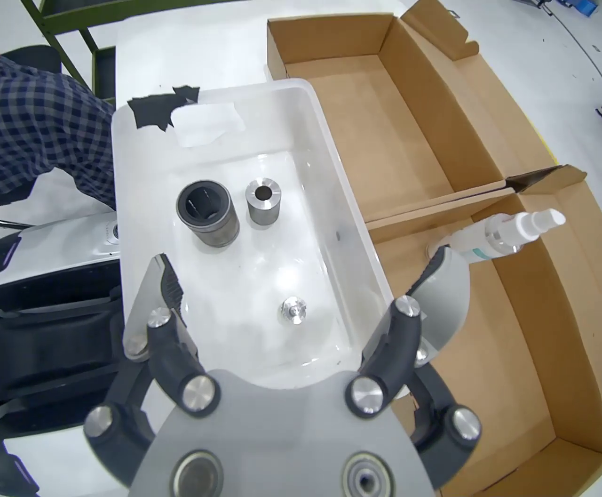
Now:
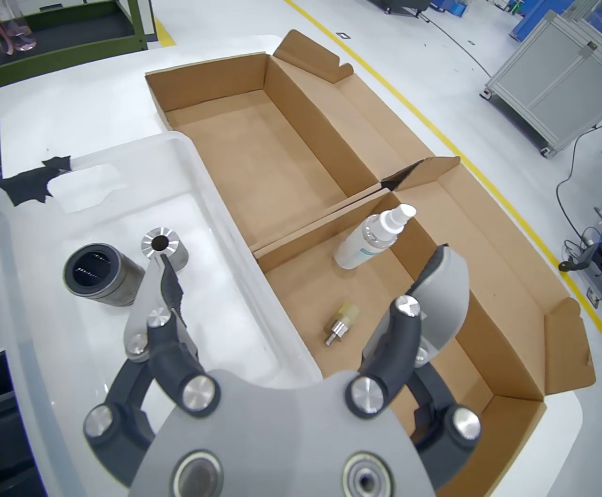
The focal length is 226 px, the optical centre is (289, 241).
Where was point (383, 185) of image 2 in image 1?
[507, 184]
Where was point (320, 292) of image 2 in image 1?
[404, 284]
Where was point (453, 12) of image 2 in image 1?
[580, 9]
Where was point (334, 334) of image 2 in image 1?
hidden
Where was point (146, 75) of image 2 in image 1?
[269, 22]
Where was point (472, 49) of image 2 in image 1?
[596, 56]
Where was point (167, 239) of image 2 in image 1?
[270, 190]
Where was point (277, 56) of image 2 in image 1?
[404, 20]
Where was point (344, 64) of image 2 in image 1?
[471, 42]
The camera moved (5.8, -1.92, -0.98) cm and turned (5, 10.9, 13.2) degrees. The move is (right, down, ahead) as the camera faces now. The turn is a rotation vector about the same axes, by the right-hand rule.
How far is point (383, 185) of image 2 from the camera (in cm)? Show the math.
In image 1: (507, 184)
Lens distortion: too large to triangulate
Estimated depth ≈ 30.8 cm
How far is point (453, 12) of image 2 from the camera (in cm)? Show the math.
In image 1: (580, 9)
Lens distortion: too large to triangulate
Estimated depth ≈ 323.0 cm
